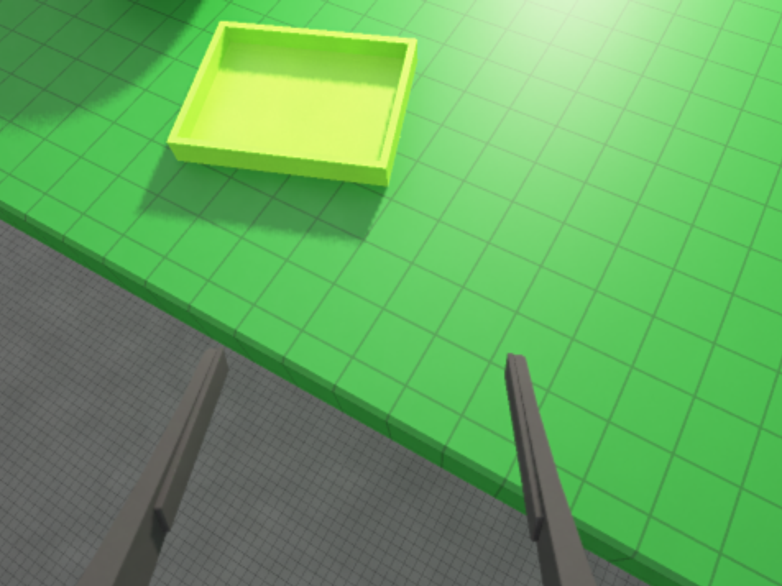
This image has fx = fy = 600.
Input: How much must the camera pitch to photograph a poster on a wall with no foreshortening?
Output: Around 64 degrees
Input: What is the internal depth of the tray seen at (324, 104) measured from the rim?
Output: Around 0.8 cm
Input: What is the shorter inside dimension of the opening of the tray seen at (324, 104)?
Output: Around 6.0 cm
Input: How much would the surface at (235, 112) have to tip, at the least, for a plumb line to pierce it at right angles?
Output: Around 0 degrees
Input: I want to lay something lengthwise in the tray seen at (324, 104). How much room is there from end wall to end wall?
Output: Around 7.8 cm
